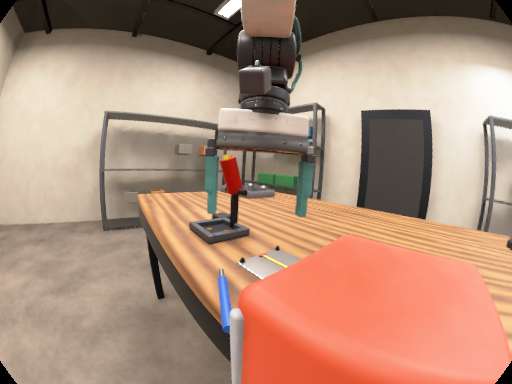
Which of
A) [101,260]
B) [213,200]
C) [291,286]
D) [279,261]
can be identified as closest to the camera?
[291,286]

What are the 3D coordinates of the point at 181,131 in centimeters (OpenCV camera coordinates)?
(-159.0, -129.1, 358.3)

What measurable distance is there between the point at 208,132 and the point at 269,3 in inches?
165.61

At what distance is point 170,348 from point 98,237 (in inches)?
86.75

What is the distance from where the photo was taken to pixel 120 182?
113.44 inches

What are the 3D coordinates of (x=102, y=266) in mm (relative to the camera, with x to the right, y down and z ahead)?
(-1626, 789, 1367)

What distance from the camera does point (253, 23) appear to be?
6.05 inches

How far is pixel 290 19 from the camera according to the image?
0.471ft

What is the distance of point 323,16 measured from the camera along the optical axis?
82.33 inches

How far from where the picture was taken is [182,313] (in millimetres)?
1080

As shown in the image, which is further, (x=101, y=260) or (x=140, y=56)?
(x=140, y=56)

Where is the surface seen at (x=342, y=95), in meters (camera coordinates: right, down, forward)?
(1.480, -1.651, 2.626)

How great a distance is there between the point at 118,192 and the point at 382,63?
17.088ft

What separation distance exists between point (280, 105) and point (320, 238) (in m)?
0.463

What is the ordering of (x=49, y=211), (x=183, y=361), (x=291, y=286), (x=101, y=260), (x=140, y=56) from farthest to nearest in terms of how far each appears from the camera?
(x=140, y=56), (x=49, y=211), (x=101, y=260), (x=183, y=361), (x=291, y=286)

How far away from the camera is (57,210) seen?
1991 millimetres

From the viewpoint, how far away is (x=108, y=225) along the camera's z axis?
2337 millimetres

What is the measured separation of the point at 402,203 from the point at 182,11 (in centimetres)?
482.0

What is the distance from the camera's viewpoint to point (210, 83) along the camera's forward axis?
3.800 metres

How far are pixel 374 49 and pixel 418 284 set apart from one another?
12.031 ft

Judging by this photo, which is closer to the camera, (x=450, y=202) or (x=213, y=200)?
(x=213, y=200)

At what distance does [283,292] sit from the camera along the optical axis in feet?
0.235
